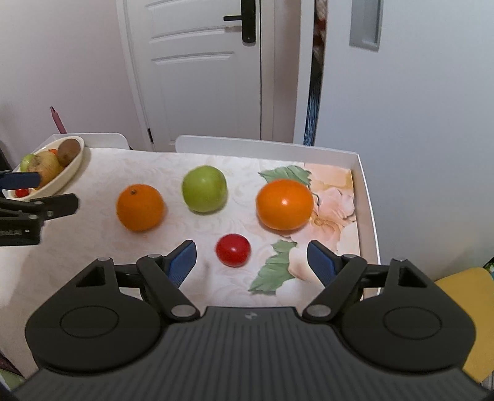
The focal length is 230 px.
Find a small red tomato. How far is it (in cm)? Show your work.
Location: (233, 250)
Endpoints: (217, 242), (249, 258)
Apparent span = √((249 - 217)² + (258 - 242)²) = 36 px
Physical span ≈ 3.5 cm
Depth = focal length · physical span / apparent span = 230 · 3.5 / 36 = 22.4 cm
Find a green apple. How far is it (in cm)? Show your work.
Location: (204, 188)
Endpoints: (200, 165), (208, 213)
Apparent span = √((208 - 200)² + (213 - 165)²) = 49 px
Physical span ≈ 5.5 cm
Depth = focal length · physical span / apparent span = 230 · 5.5 / 49 = 25.8 cm
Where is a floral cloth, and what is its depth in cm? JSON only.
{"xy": [173, 173], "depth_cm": 33.1}
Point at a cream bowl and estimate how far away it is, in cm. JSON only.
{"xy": [69, 173], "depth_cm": 31.1}
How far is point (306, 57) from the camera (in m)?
0.291
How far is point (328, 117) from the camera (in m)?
0.347
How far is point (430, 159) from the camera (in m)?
0.342
